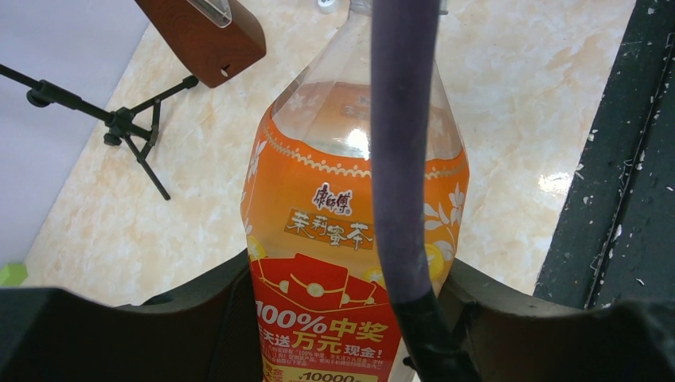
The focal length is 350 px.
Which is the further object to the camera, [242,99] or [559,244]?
[242,99]

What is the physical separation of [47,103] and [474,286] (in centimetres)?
51.5

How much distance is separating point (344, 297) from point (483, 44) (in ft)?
1.176

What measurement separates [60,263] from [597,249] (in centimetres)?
70.4

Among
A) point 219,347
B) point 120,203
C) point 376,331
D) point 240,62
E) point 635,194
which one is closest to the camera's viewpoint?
point 219,347

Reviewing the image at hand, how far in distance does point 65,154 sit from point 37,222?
0.122 m

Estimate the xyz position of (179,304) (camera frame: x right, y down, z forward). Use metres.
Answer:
(-0.033, 0.023, 0.070)

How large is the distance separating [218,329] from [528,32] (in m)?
0.397

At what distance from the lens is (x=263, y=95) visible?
0.463 meters

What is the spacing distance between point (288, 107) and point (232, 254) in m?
0.351

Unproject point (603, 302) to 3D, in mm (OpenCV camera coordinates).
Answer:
(203, 86, 265)

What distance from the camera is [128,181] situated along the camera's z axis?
52.3cm

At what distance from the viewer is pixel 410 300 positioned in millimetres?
77

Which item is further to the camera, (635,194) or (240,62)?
(240,62)

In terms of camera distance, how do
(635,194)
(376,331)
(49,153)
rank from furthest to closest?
(49,153), (635,194), (376,331)

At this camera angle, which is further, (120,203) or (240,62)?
(120,203)

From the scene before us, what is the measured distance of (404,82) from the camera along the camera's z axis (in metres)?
0.054

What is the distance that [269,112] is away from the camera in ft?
0.343

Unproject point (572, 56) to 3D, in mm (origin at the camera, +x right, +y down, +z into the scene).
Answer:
(219, -128, 324)

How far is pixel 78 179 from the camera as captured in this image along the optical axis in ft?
1.889

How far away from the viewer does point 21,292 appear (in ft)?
0.118

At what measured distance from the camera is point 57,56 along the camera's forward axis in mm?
529

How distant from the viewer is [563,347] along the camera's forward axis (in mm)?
44
